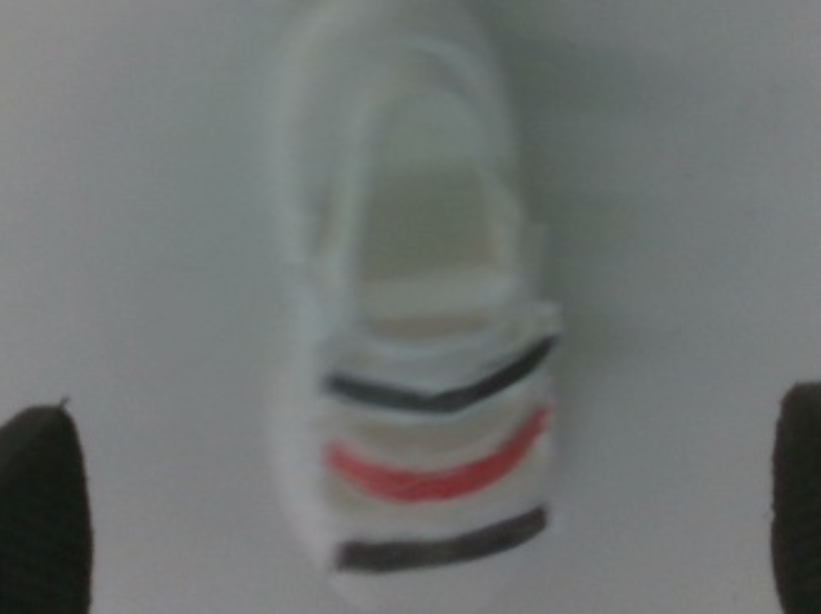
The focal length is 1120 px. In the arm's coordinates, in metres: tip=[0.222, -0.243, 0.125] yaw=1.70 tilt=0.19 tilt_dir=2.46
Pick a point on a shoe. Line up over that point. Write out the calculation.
Shoe: pixel (409, 326)
Where the gripper would land: (354, 233)
Error right in the picture ≈ 0.009 m
Error up in the picture ≈ -0.017 m
Picture right, in the arm's axes = (cos(yaw), sin(yaw)) = (cos(1.70), sin(1.70)) = (-0.129, 0.992)
Picture up, in the arm's axes = (-sin(yaw), cos(yaw)) = (-0.992, -0.129)
Move = error right × picture right + error up × picture up = 0.009 × (-0.129, 0.992) + (-0.017) × (-0.992, -0.129) = (0.016, 0.011) m
New position = tip + move = (0.222, -0.243) + (0.016, 0.011) = (0.238, -0.232) m
Length of the move = √(0.016² + 0.011²) = 0.019 m
Lined up before the move (within 0.02 m)? 0.019 < 0.02, so yes
